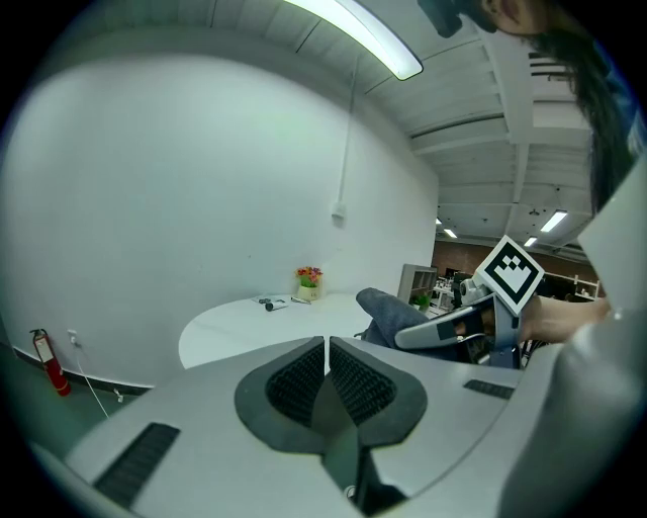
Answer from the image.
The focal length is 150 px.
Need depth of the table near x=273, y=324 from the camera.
~558mm
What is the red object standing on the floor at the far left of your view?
It is a fire extinguisher.
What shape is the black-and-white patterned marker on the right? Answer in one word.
Square
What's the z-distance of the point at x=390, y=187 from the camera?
~1314mm
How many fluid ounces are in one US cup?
There are 8 US fluid ounces in one US cup.
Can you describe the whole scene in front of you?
I see an indoor room with a large white wall, a rounded white table holding a small pot of colorful flowers, and a fire extinguisher on the floor to the left. On the right, a person's arm is next to a device with a black-and-white square marker, beside a dark blue-grey cloth. My dark gripper jaws are at the bottom center, and ceiling lights shine overhead.
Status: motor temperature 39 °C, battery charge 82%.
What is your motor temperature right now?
My motor temperature is 39 °C.
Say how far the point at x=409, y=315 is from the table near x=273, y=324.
~520mm
